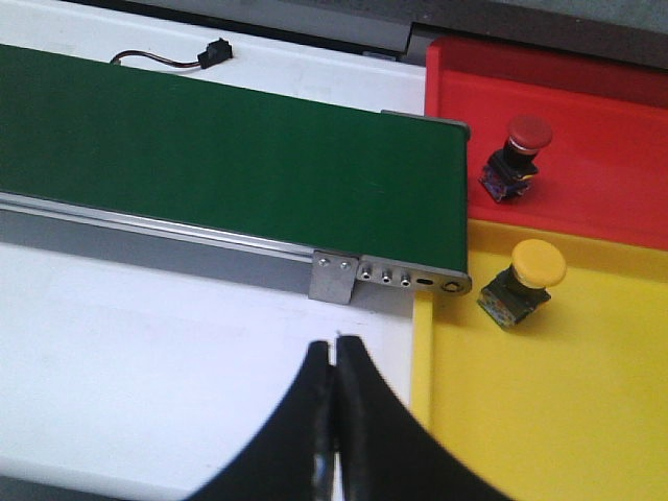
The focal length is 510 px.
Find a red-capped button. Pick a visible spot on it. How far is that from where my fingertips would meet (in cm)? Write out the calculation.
Where the fingertips would meet: pixel (343, 379), depth: about 11.7 cm
Red-capped button: pixel (529, 130), depth: about 43.5 cm
Forward = object depth - fingertip depth = 43.5 - 11.7 = 31.8 cm
Right of the fingertips: about 16.4 cm
Down from the fingertips: about -12.2 cm
Total distance = sqrt(forward^2 + right^2 + down^2) = sqrt(31.8^2 + 16.4^2 + (-12.2)^2) = 37.8 cm
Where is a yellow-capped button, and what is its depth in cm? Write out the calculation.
Pixel: (539, 263)
Opposite edges: (514, 269), (563, 256)
Size in pixels = sqrt((563 - 514)^2 + (269 - 256)^2) = 51 px
True size: about 3.7 cm
Distance = focal length * true size / size in pixels = 510 * 3.7 / 51 = 37.0 cm
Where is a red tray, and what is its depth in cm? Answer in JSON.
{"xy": [599, 187], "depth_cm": 51.1}
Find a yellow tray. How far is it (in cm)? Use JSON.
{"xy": [550, 404], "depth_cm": 38.1}
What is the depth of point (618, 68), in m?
0.561
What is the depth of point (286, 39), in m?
0.610
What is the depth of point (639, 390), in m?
0.393
